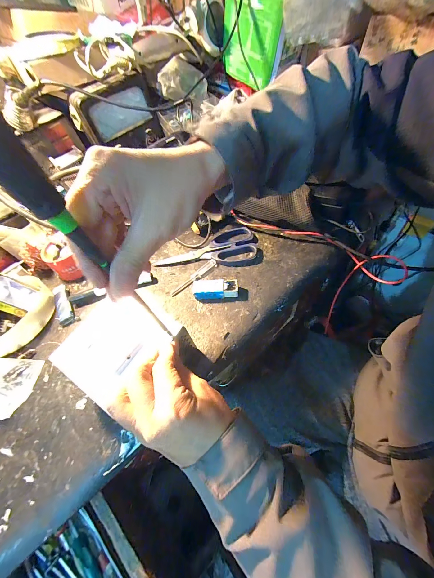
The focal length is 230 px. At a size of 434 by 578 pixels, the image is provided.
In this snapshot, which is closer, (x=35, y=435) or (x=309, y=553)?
(x=309, y=553)

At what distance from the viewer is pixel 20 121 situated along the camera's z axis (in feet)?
1.568

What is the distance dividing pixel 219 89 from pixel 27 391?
30.99 inches

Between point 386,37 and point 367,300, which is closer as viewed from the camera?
point 386,37

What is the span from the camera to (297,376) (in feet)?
1.398

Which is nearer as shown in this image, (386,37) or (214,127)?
(214,127)

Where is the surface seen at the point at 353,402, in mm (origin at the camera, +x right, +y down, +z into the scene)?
(234, 196, 399)

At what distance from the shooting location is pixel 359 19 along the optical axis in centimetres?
39.4

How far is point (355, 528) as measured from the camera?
0.162 meters

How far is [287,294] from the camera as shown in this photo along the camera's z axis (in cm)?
35.0

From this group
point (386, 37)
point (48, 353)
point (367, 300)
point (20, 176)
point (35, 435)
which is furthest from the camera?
point (367, 300)

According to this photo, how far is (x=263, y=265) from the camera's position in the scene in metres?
0.378

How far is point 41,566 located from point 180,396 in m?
0.357

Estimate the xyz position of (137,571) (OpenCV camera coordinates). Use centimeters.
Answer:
(-9.2, 33.1, 27.1)

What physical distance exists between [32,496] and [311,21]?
0.729 metres

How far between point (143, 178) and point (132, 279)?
67mm

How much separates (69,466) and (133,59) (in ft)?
2.179

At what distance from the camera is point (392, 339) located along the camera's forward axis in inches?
14.53

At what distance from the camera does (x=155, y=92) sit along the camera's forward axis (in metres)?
0.541

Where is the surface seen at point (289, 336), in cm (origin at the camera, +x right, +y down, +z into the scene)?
(15.4, 10.0, 48.9)

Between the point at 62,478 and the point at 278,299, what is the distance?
13.36 inches

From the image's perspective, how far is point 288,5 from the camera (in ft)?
1.164

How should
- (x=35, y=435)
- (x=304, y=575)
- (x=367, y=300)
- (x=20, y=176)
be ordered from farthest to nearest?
(x=367, y=300) > (x=35, y=435) > (x=304, y=575) > (x=20, y=176)
